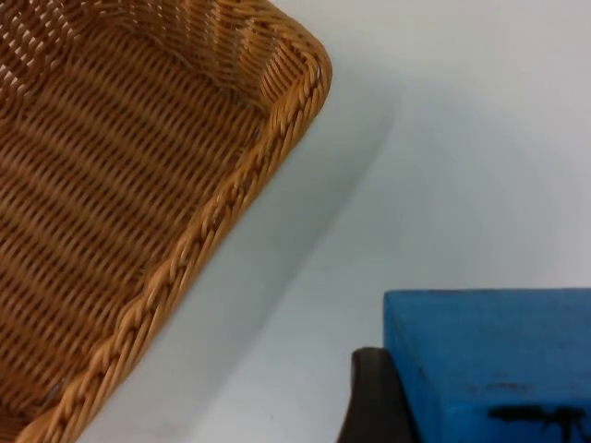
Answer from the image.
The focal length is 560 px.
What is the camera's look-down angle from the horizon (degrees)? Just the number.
71
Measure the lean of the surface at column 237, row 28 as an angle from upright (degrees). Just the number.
18
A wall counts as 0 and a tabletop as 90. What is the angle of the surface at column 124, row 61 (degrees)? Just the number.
89
